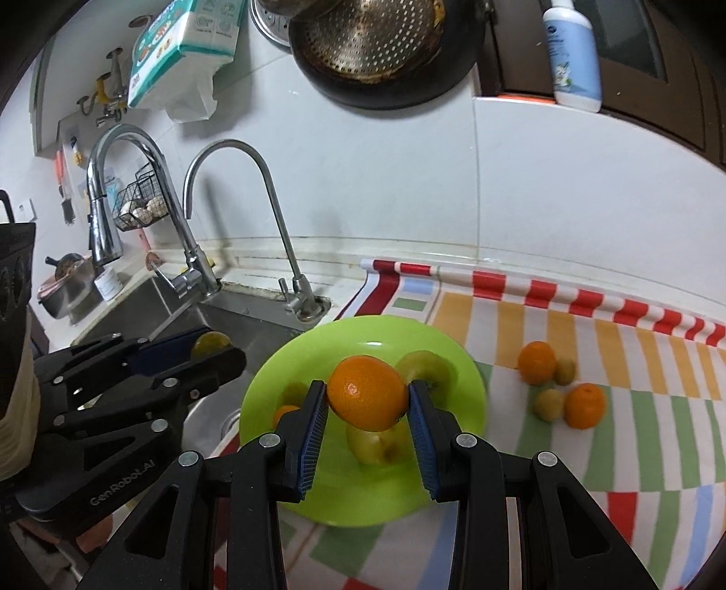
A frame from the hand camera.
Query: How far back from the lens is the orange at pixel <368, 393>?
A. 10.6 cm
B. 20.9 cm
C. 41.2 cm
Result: A. 10.6 cm
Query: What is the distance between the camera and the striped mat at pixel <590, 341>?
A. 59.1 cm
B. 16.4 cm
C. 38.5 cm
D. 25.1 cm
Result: D. 25.1 cm
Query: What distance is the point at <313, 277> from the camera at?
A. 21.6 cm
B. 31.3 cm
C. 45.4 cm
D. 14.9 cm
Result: C. 45.4 cm
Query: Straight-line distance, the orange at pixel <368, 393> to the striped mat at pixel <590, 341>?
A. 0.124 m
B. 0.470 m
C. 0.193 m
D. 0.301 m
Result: D. 0.301 m
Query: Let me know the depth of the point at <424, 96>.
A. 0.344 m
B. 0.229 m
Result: B. 0.229 m
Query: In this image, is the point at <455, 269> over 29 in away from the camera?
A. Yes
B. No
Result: B. No
